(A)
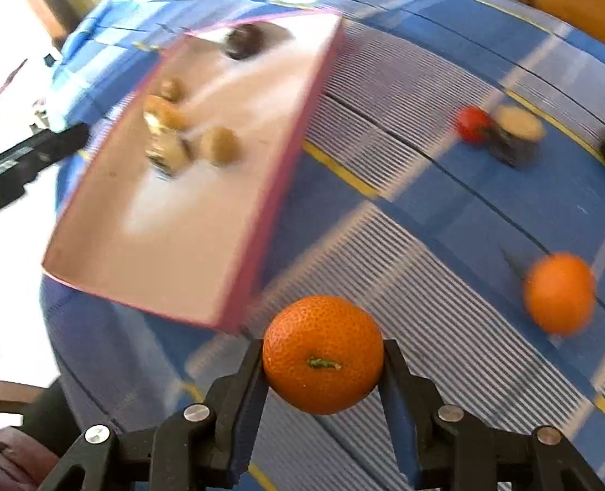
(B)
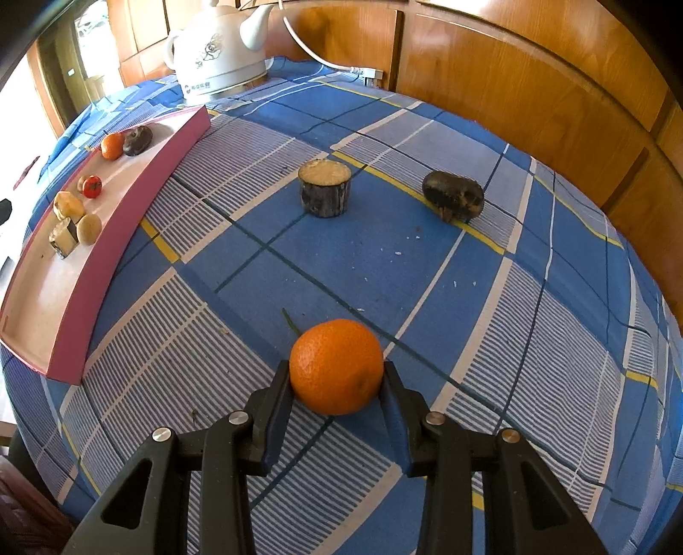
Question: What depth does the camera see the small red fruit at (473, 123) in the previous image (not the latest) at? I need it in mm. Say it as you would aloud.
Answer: one hundred ninety-one millimetres

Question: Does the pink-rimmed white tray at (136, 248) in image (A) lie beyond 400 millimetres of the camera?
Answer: nope

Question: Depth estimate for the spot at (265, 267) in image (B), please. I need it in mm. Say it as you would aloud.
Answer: one hundred fifty-one millimetres

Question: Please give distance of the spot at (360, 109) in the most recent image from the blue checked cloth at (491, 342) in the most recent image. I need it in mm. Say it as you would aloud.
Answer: two hundred eighty-two millimetres

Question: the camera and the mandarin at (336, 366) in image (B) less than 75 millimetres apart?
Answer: nope

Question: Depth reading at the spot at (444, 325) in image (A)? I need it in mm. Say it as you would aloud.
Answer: one hundred sixty-one millimetres

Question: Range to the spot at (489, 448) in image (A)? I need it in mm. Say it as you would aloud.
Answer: fifty-eight millimetres

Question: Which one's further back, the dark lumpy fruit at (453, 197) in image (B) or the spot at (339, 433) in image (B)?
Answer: the dark lumpy fruit at (453, 197) in image (B)

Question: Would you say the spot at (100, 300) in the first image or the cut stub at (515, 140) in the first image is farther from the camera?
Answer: the spot at (100, 300) in the first image

